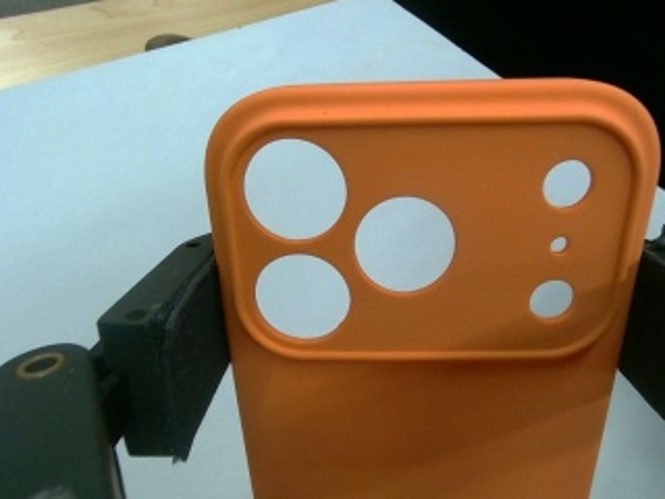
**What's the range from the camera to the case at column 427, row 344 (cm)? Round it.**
Around 8 centimeters.

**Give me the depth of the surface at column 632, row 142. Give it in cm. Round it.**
Around 6 centimeters.

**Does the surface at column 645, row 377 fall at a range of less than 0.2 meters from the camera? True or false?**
True.

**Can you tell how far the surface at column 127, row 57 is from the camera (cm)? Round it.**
Around 34 centimeters.

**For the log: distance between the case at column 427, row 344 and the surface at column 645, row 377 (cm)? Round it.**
Around 4 centimeters.

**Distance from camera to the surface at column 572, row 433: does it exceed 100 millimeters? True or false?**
False.

